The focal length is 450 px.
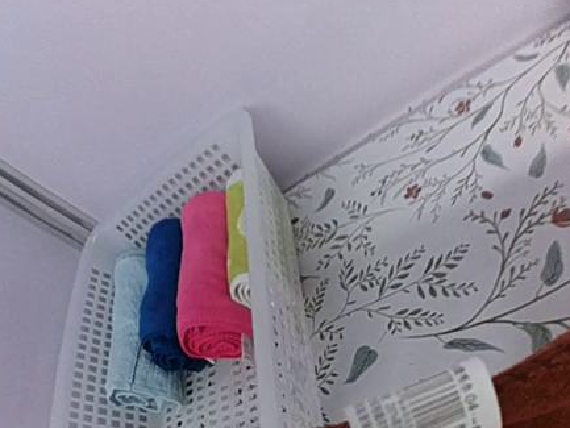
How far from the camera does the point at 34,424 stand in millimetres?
348

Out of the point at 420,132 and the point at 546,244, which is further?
the point at 420,132

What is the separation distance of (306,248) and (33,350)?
29.3 cm

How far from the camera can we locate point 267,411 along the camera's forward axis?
205 mm

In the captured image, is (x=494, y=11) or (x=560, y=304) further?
(x=494, y=11)

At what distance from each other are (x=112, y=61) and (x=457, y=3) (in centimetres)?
30.8

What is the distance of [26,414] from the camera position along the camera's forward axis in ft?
1.141

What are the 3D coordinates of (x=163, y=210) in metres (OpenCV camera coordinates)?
(-0.129, -0.005, 0.467)

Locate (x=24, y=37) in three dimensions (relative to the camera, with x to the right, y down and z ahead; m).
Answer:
(-0.232, -0.158, 0.334)

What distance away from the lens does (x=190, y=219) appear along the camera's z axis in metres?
0.414

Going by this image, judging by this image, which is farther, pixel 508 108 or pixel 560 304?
pixel 508 108

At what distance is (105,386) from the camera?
39.3cm

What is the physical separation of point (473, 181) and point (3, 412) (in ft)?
1.485

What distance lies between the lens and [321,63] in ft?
1.270

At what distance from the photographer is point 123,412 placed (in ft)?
1.269

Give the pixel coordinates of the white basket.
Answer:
[277,356]

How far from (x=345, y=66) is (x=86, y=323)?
1.180ft

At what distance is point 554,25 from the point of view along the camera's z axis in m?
0.339

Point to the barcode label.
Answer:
[423,416]
